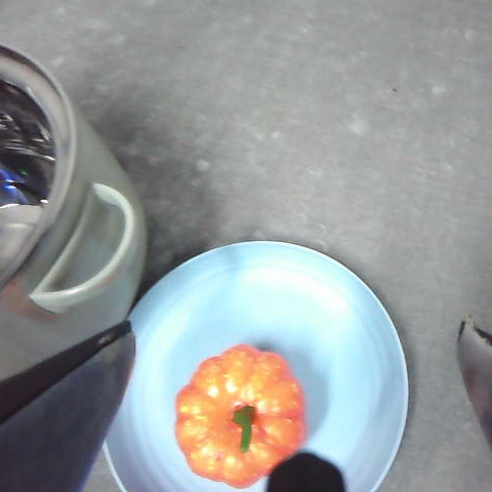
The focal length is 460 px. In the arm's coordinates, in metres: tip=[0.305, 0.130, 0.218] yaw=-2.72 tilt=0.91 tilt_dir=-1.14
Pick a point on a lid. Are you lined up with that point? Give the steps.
Lid: at (17, 156)
Going straight down, the gripper lands at: (299, 425)
Gap right in the picture ≈ -0.214 m
Gap up in the picture ≈ 0.189 m
Picture right, in the arm's axes = (cos(yaw), sin(yaw)) = (cos(-2.72), sin(-2.72)) = (-0.912, -0.409)
Picture up, in the arm's axes = (-sin(yaw), cos(yaw)) = (0.409, -0.912)
Move = gap right × picture right + gap up × picture up = -0.214 × (-0.912, -0.409) + 0.189 × (0.409, -0.912) = (0.272, -0.085) m
Target = tip + move = (0.305, 0.130) + (0.272, -0.085) = (0.577, 0.045) m
Length of the move = √(0.272² + (-0.085)²) = 0.285 m
Lined up (within 0.02 m)? 0.285 ≥ 0.02, so no
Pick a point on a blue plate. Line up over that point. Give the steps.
Blue plate: at (280, 297)
Going straight down, the gripper lands at: (299, 425)
Gap right in the picture ≈ -0.016 m
Gap up in the picture ≈ 0.097 m
Picture right, in the arm's axes = (cos(yaw), sin(yaw)) = (cos(-2.72), sin(-2.72)) = (-0.912, -0.409)
Picture up, in the arm's axes = (-sin(yaw), cos(yaw)) = (0.409, -0.912)
Move = gap right × picture right + gap up × picture up = -0.016 × (-0.912, -0.409) + 0.097 × (0.409, -0.912) = (0.054, -0.082) m
Target = tip + move = (0.305, 0.130) + (0.054, -0.082) = (0.359, 0.048) m
Length of the move = √(0.054² + (-0.082)²) = 0.098 m
Lined up to begin with (within 0.02 m)? 0.098 ≥ 0.02, so no
